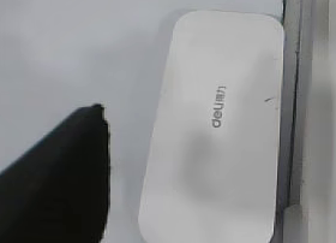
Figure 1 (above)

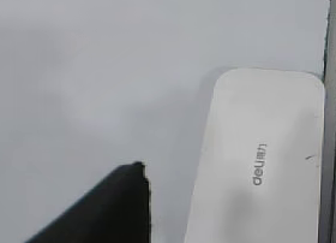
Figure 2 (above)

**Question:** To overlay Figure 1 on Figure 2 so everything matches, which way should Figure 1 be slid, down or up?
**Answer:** down

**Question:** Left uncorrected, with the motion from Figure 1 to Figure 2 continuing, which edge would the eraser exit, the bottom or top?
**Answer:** bottom

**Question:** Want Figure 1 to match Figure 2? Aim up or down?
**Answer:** up

